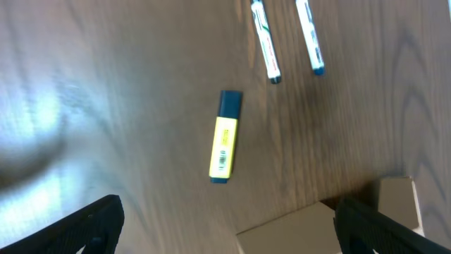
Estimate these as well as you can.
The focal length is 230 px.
open gripper how much for the highlighter seen at (221,163)? -> Roughly 2.5 cm.
Looking at this picture, how long is the highlighter seen at (221,163)? -> Somewhere around 11.5 cm.
What's the camera depth reading for the highlighter seen at (221,163)? -> Approximately 28.5 cm.
Looking at this photo, what's the depth of the white marker seen at (262,27)? -> 28.4 cm, roughly.
